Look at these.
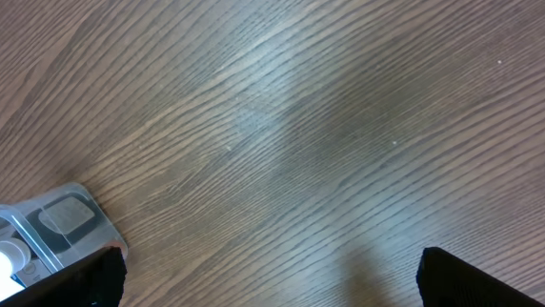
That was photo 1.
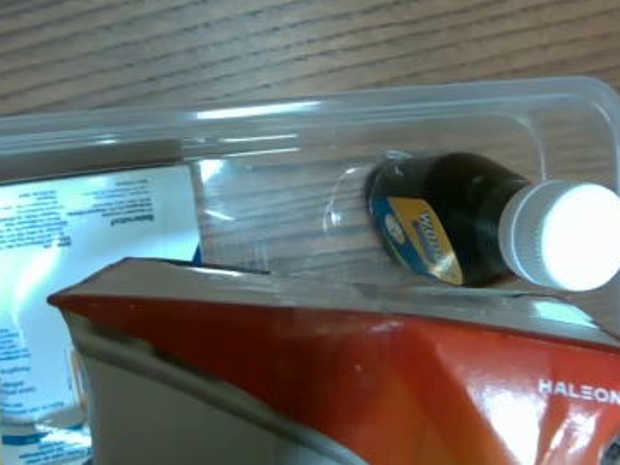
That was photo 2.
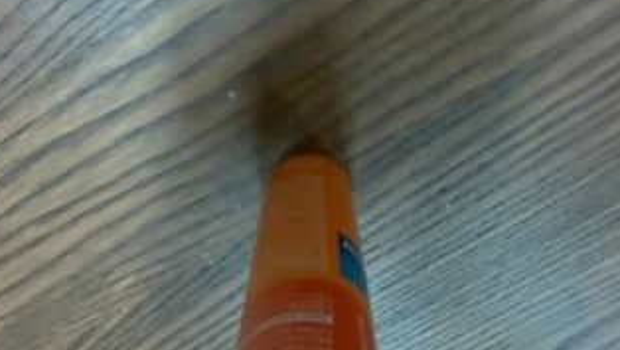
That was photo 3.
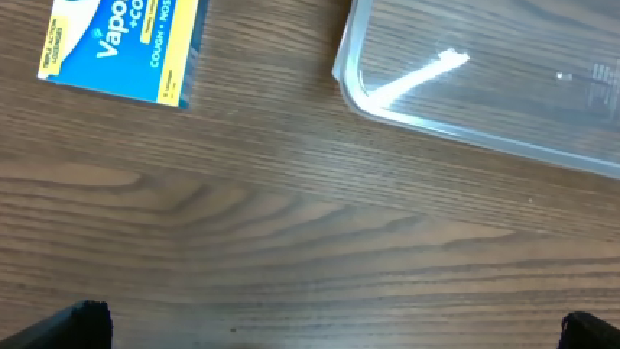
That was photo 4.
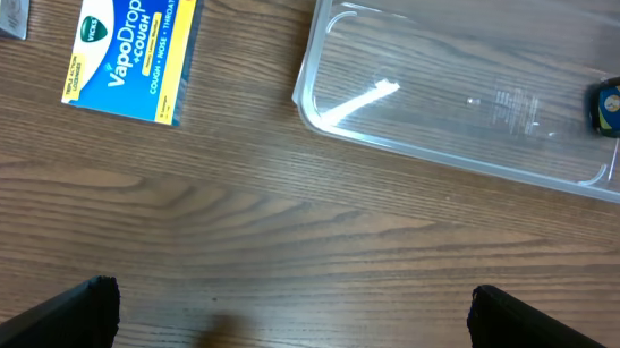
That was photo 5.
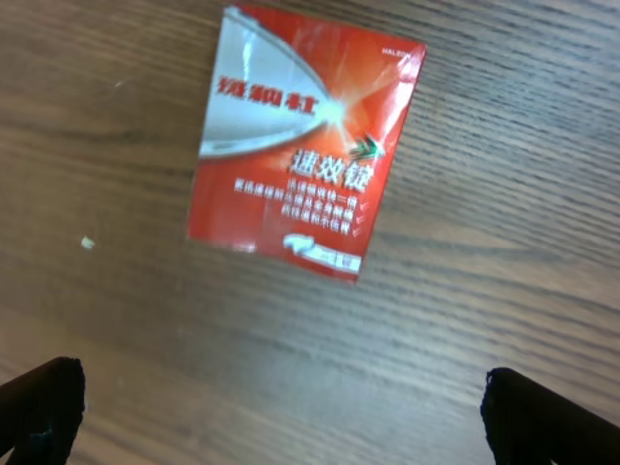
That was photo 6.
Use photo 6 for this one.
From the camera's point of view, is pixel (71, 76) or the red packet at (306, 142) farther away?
Pixel (71, 76).
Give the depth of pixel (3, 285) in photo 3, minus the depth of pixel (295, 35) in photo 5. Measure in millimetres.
-97 millimeters.
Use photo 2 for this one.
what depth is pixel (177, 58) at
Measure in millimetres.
231 millimeters.
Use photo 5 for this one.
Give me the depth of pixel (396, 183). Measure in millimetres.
326 millimeters.
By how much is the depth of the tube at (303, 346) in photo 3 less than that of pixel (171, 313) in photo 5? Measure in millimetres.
198 millimeters.
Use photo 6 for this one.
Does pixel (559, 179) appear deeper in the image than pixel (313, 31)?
Yes.
